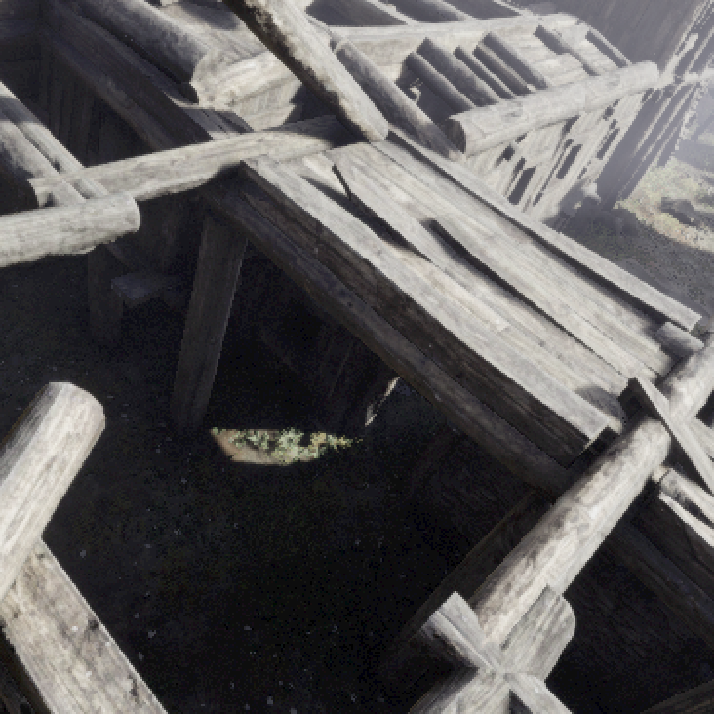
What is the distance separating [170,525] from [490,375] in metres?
5.99

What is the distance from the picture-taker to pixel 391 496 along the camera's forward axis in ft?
35.3

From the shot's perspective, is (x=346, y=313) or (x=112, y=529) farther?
(x=112, y=529)

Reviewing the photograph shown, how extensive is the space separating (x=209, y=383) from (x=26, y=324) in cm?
401

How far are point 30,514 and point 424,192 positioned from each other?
227 inches

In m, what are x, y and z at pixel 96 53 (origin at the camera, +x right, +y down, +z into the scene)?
(-3.30, -3.81, 7.52)

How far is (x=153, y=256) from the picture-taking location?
8597 millimetres

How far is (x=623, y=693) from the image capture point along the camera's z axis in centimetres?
946

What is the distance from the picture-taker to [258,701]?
818 cm

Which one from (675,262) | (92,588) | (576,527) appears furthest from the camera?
(675,262)

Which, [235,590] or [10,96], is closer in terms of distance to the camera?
[10,96]

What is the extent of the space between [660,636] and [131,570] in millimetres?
7212

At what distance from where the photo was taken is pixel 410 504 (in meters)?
11.1

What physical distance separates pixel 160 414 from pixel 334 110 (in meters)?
6.11

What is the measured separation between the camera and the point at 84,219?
5.09 m

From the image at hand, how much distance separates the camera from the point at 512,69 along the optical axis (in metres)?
11.6

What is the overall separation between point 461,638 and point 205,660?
591cm

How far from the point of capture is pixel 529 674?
11.9 ft

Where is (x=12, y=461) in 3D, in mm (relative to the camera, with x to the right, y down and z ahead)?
(-1805, 547, 3093)

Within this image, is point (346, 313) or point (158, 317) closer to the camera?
point (346, 313)

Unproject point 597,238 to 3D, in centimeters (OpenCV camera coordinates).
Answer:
(732, -365, 2015)

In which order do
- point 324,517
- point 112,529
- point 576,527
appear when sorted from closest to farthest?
point 576,527
point 112,529
point 324,517

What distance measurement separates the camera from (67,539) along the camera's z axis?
28.3 ft
